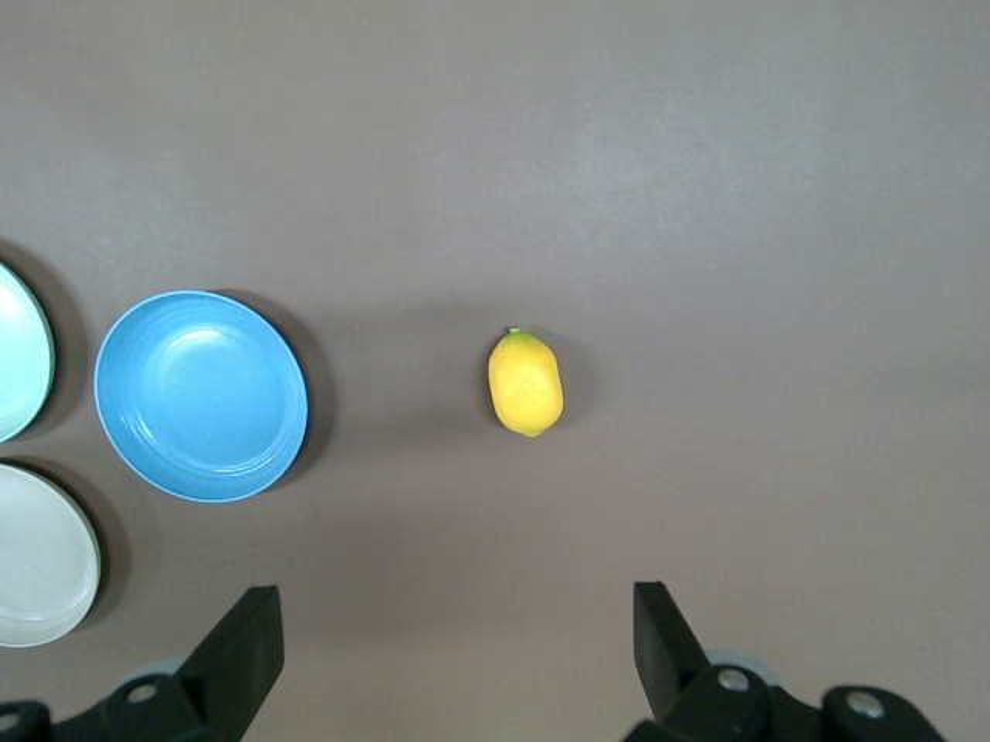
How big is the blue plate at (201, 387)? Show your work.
Physical size ≈ 19.7 cm
Opposite edges: (121, 317), (280, 475)
Size in pixels = sqrt((280 - 121)^2 + (475 - 317)^2) = 224 px
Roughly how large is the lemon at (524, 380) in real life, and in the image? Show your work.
Physical size ≈ 9.1 cm
Opposite edges: (513, 328), (536, 435)
Size in pixels = sqrt((536 - 513)^2 + (435 - 328)^2) = 109 px
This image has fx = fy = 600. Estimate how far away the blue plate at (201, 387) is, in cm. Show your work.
Distance = focal length * physical size / size in pixels = 600 * 19.7 / 224 = 52.8 cm
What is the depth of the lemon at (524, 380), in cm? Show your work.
Distance = focal length * physical size / size in pixels = 600 * 9.1 / 109 = 50.1 cm
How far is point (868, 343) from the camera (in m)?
0.508
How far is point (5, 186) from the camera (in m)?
0.527
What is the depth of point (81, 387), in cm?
56.3
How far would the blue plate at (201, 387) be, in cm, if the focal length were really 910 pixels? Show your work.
Distance = focal length * physical size / size in pixels = 910 * 19.7 / 224 = 80.0 cm
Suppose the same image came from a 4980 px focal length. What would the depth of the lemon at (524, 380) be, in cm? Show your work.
Distance = focal length * physical size / size in pixels = 4980 * 9.1 / 109 = 415.8 cm
